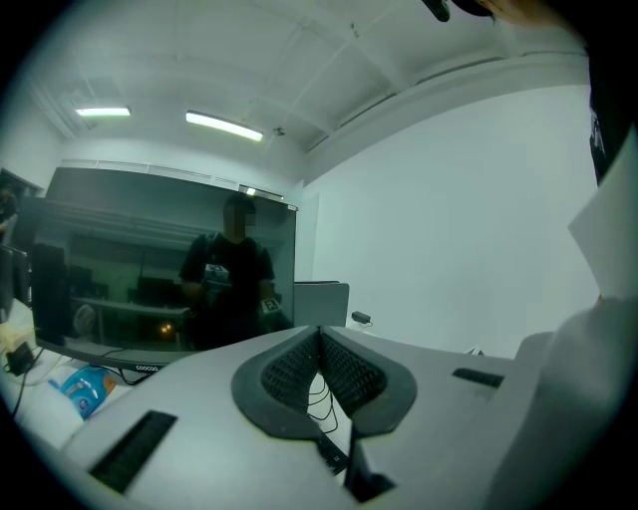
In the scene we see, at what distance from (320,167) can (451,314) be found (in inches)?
140.37

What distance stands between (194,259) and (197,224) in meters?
0.072

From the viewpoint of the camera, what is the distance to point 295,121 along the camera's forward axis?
2684mm

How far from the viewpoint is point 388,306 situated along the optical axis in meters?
1.495

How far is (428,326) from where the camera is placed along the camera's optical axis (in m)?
1.141

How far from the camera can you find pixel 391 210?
61.41 inches

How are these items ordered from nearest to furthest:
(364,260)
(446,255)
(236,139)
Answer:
(446,255), (364,260), (236,139)

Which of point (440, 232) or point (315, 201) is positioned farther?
point (315, 201)

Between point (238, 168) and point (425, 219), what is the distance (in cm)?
340.3

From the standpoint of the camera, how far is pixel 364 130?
7.553ft

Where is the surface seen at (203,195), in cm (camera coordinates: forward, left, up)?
(26.4, 24.7, 12.5)

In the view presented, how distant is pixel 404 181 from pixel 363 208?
1.968 ft

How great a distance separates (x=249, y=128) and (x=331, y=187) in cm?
169.0

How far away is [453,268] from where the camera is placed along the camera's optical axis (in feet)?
3.397

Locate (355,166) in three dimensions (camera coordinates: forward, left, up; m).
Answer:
(2.010, -0.526, 1.288)

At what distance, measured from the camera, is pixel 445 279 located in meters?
1.080

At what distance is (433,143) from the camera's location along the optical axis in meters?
1.140

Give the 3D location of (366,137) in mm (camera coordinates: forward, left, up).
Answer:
(2263, -843, 2101)

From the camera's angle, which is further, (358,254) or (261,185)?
(261,185)

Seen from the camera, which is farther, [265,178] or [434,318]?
[265,178]

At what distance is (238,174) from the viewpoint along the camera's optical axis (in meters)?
2.705

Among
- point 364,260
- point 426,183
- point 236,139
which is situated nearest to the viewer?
point 426,183

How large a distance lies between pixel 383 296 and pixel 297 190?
264.9 cm
